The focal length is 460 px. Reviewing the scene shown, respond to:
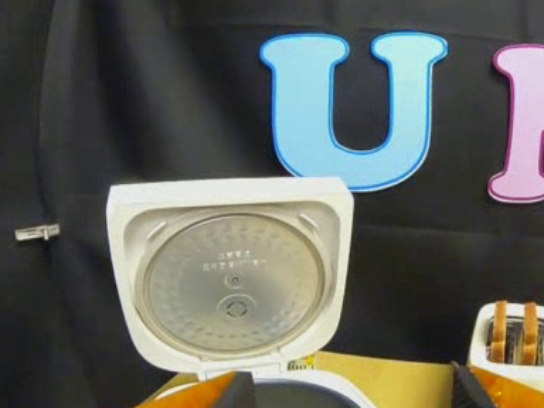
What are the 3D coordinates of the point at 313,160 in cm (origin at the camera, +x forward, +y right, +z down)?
(80.3, 7.4, -8.7)

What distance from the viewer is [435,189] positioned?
74.4 centimetres

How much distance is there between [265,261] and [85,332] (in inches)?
29.82

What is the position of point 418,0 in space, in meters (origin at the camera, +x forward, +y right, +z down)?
(0.690, 0.248, -0.406)

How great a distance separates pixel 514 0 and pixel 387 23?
23.8 centimetres

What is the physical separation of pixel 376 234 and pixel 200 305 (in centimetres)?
41.4

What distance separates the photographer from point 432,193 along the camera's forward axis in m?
0.747

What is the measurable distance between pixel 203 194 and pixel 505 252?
1.887ft

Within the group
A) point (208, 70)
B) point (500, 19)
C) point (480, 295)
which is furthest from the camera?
point (208, 70)

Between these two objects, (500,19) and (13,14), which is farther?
(13,14)

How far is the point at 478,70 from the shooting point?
26.84 inches

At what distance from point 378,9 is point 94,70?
2.010 ft

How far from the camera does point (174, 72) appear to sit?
85.5 cm

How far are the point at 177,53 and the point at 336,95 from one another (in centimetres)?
33.7

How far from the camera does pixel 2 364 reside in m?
0.822

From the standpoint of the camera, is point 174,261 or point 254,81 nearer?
point 174,261

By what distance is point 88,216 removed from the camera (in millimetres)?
963

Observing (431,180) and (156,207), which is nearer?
(156,207)

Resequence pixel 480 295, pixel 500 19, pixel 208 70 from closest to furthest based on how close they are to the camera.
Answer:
pixel 500 19 → pixel 480 295 → pixel 208 70

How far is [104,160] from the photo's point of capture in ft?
3.048

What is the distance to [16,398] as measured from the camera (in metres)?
0.838

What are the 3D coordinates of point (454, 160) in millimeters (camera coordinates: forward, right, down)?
(726, 310, -82)

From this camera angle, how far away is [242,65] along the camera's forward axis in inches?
31.86
